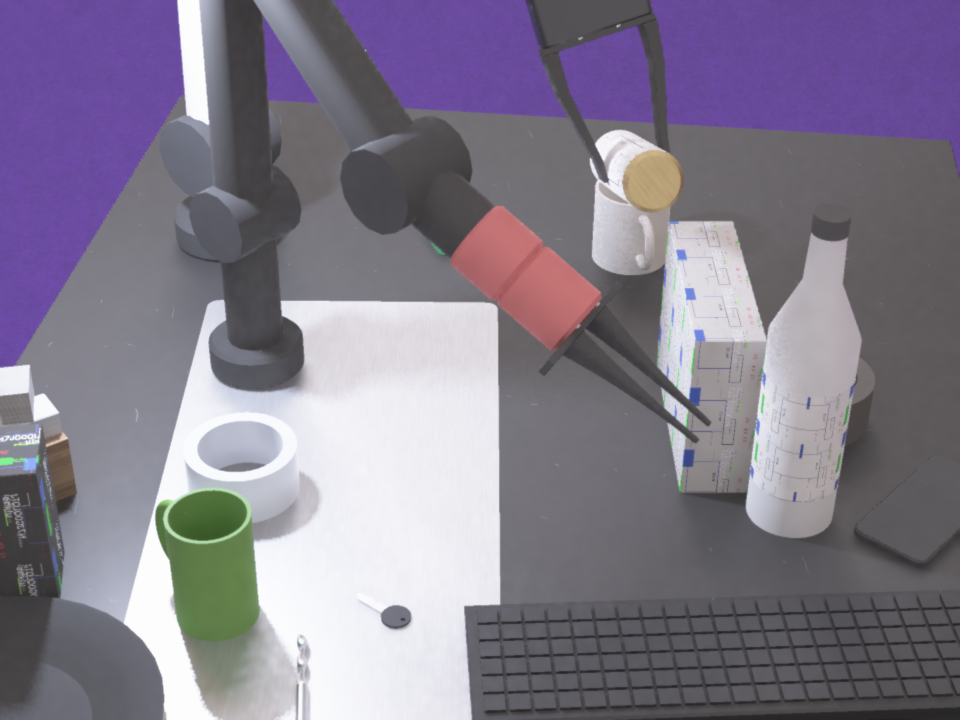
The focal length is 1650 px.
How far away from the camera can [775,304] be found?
1.750 metres

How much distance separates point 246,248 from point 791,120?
2486mm

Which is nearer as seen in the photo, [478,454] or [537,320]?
[537,320]

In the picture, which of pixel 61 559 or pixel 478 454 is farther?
pixel 478 454

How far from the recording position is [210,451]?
4.889ft

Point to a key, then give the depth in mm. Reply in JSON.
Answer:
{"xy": [388, 613], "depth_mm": 1350}

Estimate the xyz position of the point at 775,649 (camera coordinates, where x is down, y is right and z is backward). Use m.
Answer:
(0.227, 0.232, -1.299)

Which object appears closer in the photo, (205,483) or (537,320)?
(537,320)

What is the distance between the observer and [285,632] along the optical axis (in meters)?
1.335

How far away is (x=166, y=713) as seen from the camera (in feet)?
4.137

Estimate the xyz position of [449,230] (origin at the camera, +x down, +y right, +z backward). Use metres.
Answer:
(-0.100, -0.023, -1.274)

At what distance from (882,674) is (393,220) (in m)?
0.515

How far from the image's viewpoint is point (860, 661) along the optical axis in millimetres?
1290

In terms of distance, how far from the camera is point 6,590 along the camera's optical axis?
1.343 meters

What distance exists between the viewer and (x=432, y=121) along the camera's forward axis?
1.300 meters

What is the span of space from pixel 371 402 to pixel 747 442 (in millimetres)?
370

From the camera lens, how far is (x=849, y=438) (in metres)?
1.544

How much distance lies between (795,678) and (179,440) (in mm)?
613
